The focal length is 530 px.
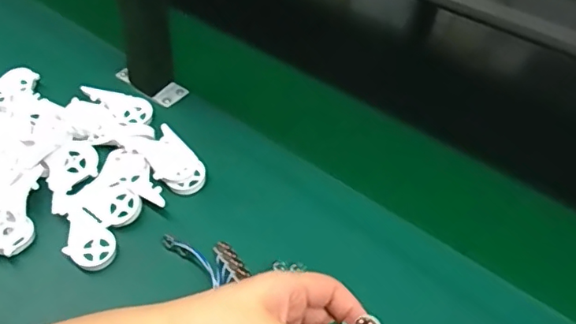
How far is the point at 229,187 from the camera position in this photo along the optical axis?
592 millimetres

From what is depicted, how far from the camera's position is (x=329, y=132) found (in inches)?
27.37

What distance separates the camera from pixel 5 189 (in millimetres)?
515

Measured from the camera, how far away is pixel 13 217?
0.499 m

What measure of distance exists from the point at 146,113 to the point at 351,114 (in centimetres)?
25.5

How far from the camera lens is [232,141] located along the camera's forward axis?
66.5 cm

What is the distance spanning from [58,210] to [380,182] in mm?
387

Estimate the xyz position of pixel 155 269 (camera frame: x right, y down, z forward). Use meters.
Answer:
(-0.133, 0.107, 0.514)

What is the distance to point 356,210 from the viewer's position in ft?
2.123

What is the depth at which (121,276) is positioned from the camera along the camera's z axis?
506 mm

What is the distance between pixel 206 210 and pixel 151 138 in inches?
4.22

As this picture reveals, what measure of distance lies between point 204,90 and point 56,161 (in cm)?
22.0

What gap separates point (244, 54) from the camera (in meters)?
0.687

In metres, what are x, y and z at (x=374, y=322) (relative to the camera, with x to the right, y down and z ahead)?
(0.054, 0.104, 0.355)

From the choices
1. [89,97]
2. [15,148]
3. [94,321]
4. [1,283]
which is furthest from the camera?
[89,97]

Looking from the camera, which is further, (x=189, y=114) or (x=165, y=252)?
(x=189, y=114)

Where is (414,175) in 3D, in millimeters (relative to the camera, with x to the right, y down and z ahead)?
(146, 18, 677)

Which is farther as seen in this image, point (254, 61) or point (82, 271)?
point (254, 61)

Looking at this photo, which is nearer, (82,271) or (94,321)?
(94,321)

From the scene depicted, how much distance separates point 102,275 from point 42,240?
0.072m

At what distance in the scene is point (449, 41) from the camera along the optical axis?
1.430 m

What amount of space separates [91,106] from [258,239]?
25.7 centimetres

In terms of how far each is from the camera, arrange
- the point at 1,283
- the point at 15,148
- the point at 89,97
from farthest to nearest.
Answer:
the point at 89,97 → the point at 15,148 → the point at 1,283
